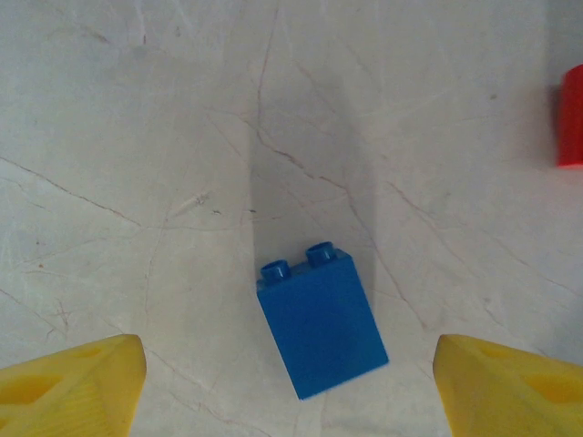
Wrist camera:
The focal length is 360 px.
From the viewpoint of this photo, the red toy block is 116 mm away.
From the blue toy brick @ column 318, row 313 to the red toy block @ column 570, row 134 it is 101 mm.
